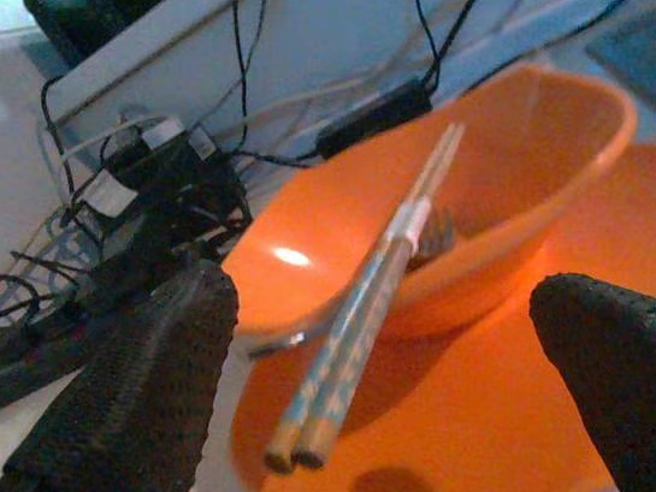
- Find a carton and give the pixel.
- No carton in view, so I can't say.
- I'd like to know the distance between the chopsticks located at <366, 313> and the spot at <210, 410>. Tell me briefly.
- Approximately 49 millimetres.
